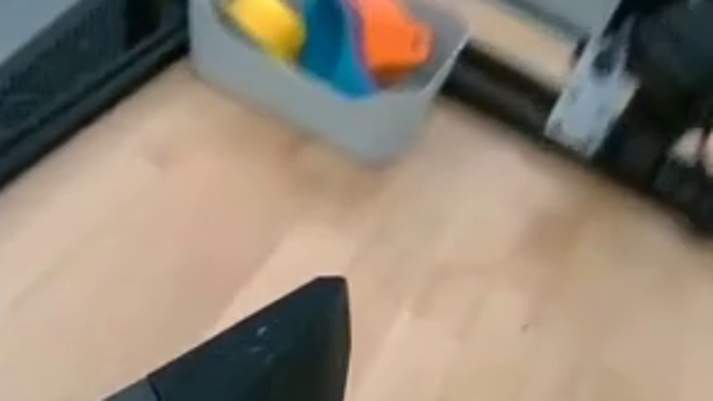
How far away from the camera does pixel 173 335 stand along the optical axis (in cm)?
48.9

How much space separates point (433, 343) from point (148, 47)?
0.31 metres

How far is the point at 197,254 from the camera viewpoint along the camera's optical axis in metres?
0.53

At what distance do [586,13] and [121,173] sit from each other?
2.25 meters

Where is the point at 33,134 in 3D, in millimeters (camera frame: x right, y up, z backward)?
(-202, 43, -548)

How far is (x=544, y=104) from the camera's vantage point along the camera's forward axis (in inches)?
27.68

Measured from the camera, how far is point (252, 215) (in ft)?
1.85

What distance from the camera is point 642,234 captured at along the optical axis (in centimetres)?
63.8

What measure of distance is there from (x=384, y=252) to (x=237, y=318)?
11.5 cm

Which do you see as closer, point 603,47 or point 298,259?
point 298,259

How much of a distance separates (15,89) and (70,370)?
590mm

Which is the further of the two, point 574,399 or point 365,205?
point 365,205

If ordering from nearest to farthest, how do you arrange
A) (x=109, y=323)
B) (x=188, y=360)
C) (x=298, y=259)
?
1. (x=188, y=360)
2. (x=109, y=323)
3. (x=298, y=259)

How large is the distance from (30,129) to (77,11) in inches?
23.04

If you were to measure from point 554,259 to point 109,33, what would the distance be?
0.70 meters

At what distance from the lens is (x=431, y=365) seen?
511mm

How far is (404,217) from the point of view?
59.3 cm

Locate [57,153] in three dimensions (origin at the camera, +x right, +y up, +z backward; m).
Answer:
(-0.192, 0.031, -0.561)

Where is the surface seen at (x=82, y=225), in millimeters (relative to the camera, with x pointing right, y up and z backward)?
(-166, -15, -527)

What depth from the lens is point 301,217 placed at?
1.874 feet

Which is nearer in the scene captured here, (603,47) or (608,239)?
(608,239)

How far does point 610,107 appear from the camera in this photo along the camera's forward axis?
27.94 inches

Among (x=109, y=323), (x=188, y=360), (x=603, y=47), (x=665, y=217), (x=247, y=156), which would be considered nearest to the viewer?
(x=188, y=360)
